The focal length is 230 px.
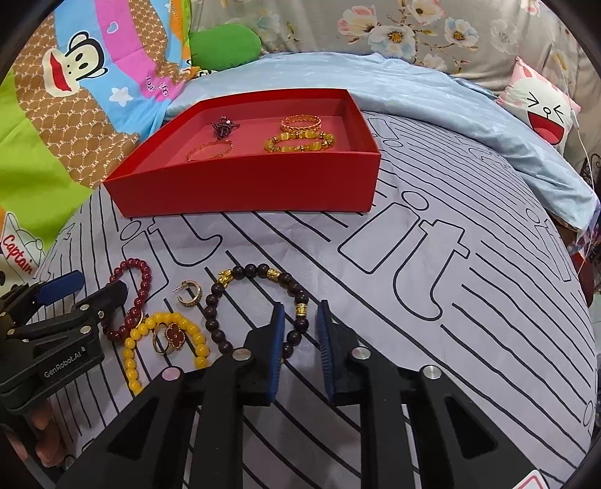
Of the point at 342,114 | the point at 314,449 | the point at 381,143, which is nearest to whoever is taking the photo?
the point at 314,449

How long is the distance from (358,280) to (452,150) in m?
0.264

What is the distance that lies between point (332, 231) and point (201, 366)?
121mm

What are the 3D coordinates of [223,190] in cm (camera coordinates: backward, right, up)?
(-16.0, -5.8, 4.6)

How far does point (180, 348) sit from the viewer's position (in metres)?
0.115

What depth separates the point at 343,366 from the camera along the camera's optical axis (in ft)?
0.242

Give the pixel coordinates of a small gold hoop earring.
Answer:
[189,295]

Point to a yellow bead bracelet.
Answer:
[150, 323]

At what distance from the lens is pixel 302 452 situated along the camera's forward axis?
80 mm

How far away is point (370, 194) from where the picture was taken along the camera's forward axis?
0.155 meters

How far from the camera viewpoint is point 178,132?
0.262 metres

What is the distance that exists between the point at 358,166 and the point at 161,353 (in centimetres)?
16.8

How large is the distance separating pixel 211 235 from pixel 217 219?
16 mm

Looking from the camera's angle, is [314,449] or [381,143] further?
[381,143]

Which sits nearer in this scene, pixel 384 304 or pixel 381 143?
pixel 384 304

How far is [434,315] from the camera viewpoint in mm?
119

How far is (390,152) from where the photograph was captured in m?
0.236

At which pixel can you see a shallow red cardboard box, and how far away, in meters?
(244, 187), 0.158 meters

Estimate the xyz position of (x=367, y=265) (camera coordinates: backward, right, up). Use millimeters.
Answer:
(-144, 42, -8)

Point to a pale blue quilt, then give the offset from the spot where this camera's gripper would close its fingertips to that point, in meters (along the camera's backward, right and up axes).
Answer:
[413, 87], offset (-0.281, 0.271, 0.440)

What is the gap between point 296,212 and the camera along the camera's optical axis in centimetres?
17.6
